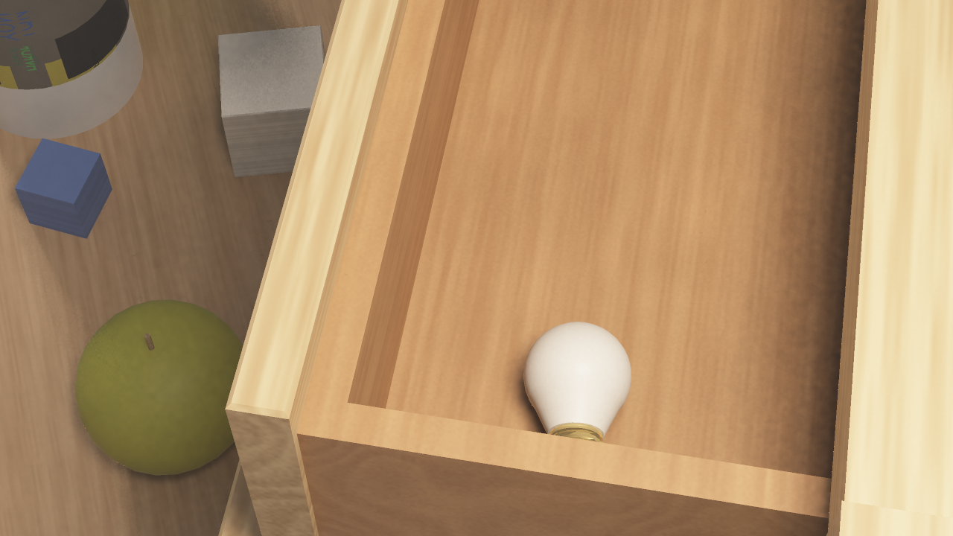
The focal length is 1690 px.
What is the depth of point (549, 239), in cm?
39.7
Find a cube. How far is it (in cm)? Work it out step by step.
Position in the image: (268, 95)
Edge pixels: (268, 31), (281, 172)
Size in pixels = √((281 − 268)² + (172 − 31)²) = 142 px
True size ≈ 6.9 cm
Depth = focal length × true size / size in pixels = 1690 × 6.9 / 142 = 82.1 cm
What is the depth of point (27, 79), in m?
0.796
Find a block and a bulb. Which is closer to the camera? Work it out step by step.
Block: at (64, 187), depth ≈ 78.4 cm
Bulb: at (577, 380), depth ≈ 35.3 cm
Comparison: 35.3 < 78.4
Answer: bulb
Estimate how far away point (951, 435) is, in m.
0.284
